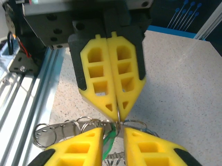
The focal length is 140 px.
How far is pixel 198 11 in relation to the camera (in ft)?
2.17

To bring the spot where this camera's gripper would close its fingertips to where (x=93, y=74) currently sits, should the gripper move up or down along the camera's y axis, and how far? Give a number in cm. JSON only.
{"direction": "up", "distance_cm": 4.2}

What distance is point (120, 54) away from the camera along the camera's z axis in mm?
108

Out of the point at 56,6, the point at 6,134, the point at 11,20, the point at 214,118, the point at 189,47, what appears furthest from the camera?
the point at 189,47

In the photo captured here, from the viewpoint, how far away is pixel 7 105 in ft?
0.97

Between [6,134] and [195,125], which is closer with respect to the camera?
[6,134]

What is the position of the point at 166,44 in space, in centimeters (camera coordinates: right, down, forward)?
(24.9, -18.2, 60.7)

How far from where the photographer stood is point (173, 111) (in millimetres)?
385

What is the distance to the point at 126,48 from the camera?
0.10 meters

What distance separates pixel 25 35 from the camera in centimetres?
32.5

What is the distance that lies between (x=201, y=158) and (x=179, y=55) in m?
0.40

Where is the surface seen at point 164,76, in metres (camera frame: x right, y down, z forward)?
(0.183, -0.028, 0.470)

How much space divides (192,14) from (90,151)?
0.83 meters

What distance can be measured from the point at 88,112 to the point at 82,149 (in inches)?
10.29

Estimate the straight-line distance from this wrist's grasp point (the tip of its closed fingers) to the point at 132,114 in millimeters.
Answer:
267

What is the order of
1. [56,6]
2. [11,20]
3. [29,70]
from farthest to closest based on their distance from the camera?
1. [29,70]
2. [11,20]
3. [56,6]

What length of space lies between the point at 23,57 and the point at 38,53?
0.04 metres

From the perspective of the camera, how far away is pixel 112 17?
98mm

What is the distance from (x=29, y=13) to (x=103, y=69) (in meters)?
0.06

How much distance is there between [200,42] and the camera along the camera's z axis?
69.3 centimetres

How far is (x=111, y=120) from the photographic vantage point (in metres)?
0.10

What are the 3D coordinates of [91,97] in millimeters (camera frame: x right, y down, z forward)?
(-14, 9, 97)

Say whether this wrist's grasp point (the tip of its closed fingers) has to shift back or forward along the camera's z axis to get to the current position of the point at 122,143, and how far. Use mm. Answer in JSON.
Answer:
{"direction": "forward", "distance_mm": 209}

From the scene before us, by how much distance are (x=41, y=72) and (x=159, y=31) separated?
0.59 m

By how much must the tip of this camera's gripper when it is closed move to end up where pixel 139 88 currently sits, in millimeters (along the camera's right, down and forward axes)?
(20, -31, 11)

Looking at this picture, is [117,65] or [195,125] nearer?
[117,65]
